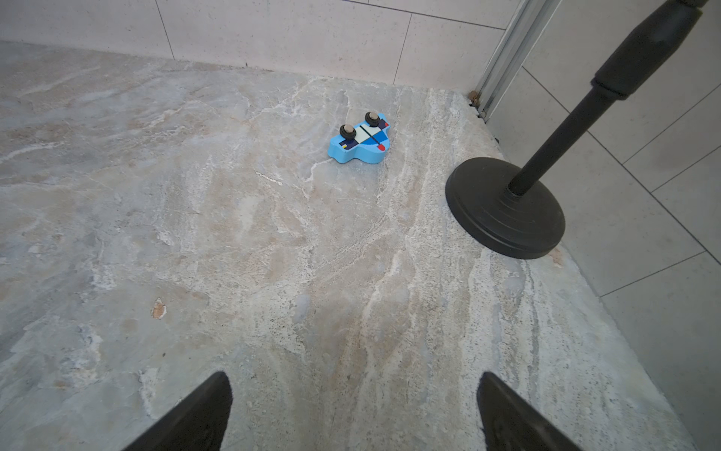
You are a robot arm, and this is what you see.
Q: how much up/down does the arm need to go, in the tool frame, to face the blue toy car at 361,141 straight on
In centimeters, please. Roughly is fine.
A: Up by 6 centimeters.
Q: Looking at the image, is the blue toy car at 361,141 situated on the gripper's left or right?
A: Right.
Q: the depth at the blue toy car at 361,141? In centimeters, please. Roughly is fine.
A: 26 centimeters.
